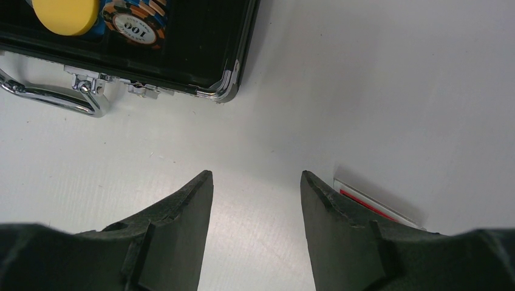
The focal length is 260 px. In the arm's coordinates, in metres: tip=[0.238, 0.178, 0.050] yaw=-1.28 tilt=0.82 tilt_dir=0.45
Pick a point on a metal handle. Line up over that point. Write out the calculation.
Metal handle: pixel (92, 106)
Spot straight below the gripper: (267, 162)
Gap right in the picture ≈ -0.127 m
Gap up in the picture ≈ 0.042 m
Picture right, in the arm's axes = (cos(yaw), sin(yaw)) = (cos(-1.28), sin(-1.28)) = (0.287, -0.958)
Picture up, in the arm's axes = (-sin(yaw), cos(yaw)) = (0.958, 0.287)
Move = gap right · picture right + gap up · picture up = -0.127 · (0.287, -0.958) + 0.042 · (0.958, 0.287) = (0.004, 0.134) m
New position = tip + move = (0.238, 0.178) + (0.004, 0.134) = (0.242, 0.312) m
Distance to move = √(0.004² + 0.134²) = 0.134 m
Lined up to begin with (within 0.02 m)? 0.134 ≥ 0.02, so no
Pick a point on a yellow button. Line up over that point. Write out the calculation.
Yellow button: pixel (67, 16)
Spot straight below the gripper: (267, 162)
Gap right in the picture ≈ -0.137 m
Gap up in the picture ≈ 0.104 m
Picture right, in the arm's axes = (cos(yaw), sin(yaw)) = (cos(-1.28), sin(-1.28)) = (0.287, -0.958)
Picture up, in the arm's axes = (-sin(yaw), cos(yaw)) = (0.958, 0.287)
Move = gap right · picture right + gap up · picture up = -0.137 · (0.287, -0.958) + 0.104 · (0.958, 0.287) = (0.060, 0.161) m
New position = tip + move = (0.238, 0.178) + (0.060, 0.161) = (0.298, 0.339) m
Distance to move = √(0.060² + 0.161²) = 0.172 m
Lined up to begin with (within 0.02 m)? 0.172 ≥ 0.02, so no
